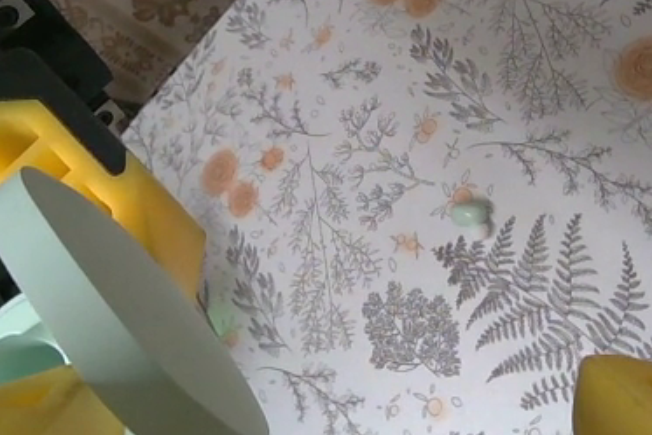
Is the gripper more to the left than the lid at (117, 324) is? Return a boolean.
False
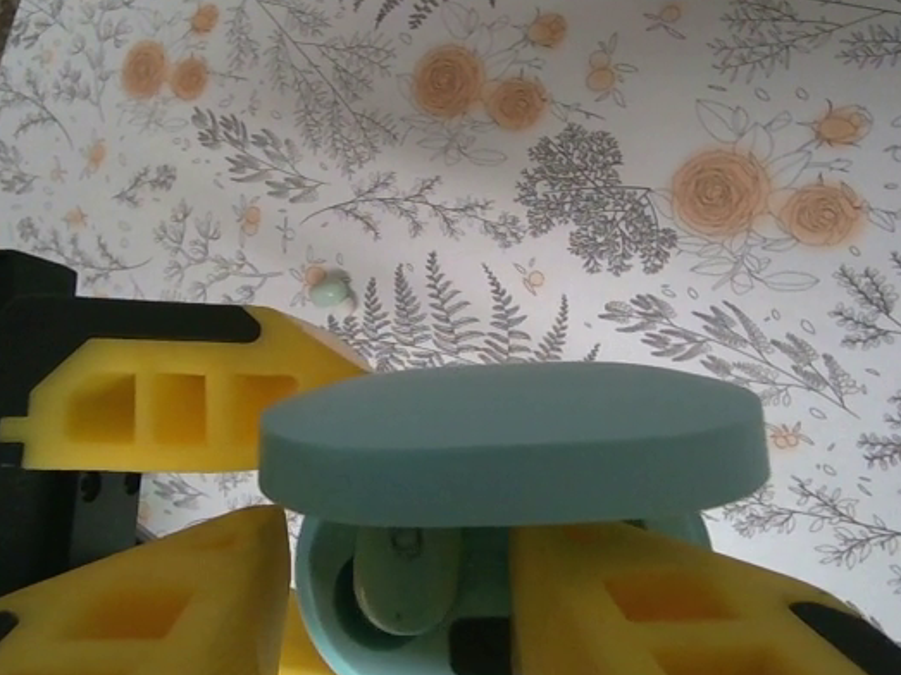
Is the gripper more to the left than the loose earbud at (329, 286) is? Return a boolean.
False
